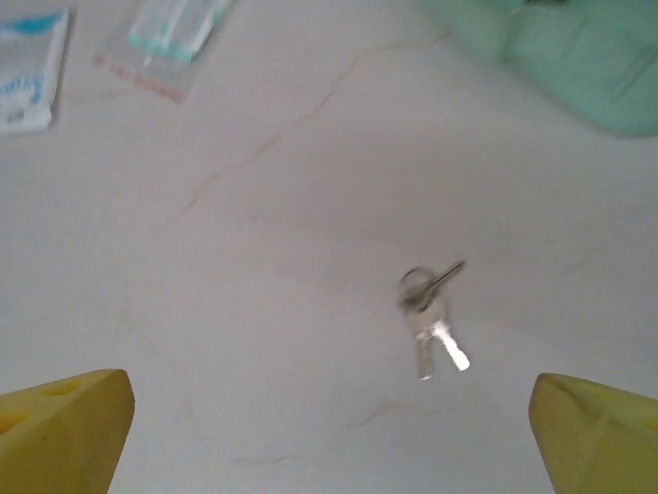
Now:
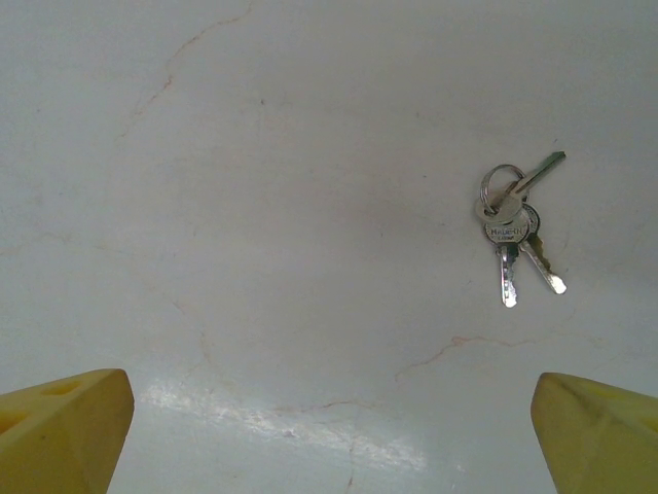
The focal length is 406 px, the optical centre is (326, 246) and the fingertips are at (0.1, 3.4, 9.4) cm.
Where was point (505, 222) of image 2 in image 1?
[421, 310]
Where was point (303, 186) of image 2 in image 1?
[277, 279]
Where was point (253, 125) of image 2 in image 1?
[246, 233]
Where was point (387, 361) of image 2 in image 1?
[327, 423]
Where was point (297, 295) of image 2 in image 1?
[263, 363]
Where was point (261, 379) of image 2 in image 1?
[228, 432]
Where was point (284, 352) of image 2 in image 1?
[248, 410]
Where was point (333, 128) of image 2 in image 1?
[302, 238]
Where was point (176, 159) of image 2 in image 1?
[189, 254]
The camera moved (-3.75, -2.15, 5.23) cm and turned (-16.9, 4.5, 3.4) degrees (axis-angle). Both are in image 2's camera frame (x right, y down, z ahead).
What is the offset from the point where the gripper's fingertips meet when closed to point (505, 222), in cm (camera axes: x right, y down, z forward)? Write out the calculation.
Match in image 1: (421, 310)
Lens distortion: small
With the camera's turn undone = (421, 310) rotated by (16.9, -4.5, -3.4) degrees = (388, 185)
Parallax in x = 388 − 505 = -117 px
Pixels from centre = 388 − 326 = 62 px
Depth = (focal length × move right − pixels from centre × move ahead) ÷ parallax = (406 × (-3.75) − 62 × 5.23) ÷ (-117) = (-1522.5 − 324.26) ÷ (-117) = -1846.76 ÷ (-117) = 15.8 cm
Right of the camera = (x − centre x) × depth ÷ focal length = (505 − 326) × 15.8 ÷ 406 = 7.0 cm
Down from the camera = (y − centre y) × depth ÷ focal length = (222 − 246) × 15.8 ÷ 406 = -0.9 cm
Offset = (right, down, depth) − fingertips = (7.0, -0.9, 15.8) − (0.1, 3.4, 9.4) = (6.9, -4.3, 6.4) cm
Between the fingers? no
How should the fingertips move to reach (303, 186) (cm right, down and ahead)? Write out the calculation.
Match in image 1: (277, 279)
Lens distortion: small
With the camera's turn undone = (277, 279) rotated by (16.9, -4.5, -3.4) degrees = (241, 161)
Parallax in x = 241 − 303 = -62 px
Pixels from centre = 241 − 326 = -85 px
Depth = (focal length × move right − pixels from centre × move ahead) ÷ parallax = (406 × (-3.75) − (-85) × 5.23) ÷ (-62) = (-1522.5 − (-444.55)) ÷ (-62) = -1077.95 ÷ (-62) = 17.4 cm
Right of the camera = (x − centre x) × depth ÷ focal length = (303 − 326) × 17.4 ÷ 406 = -1.0 cm
Down from the camera = (y − centre y) × depth ÷ focal length = (186 − 246) × 17.4 ÷ 406 = -2.6 cm
Offset = (right, down, depth) − fingertips = (-1.0, -2.6, 17.4) − (0.1, 3.4, 9.4) = (-1.1, -6.0, 8.0) cm
Between the fingers? no
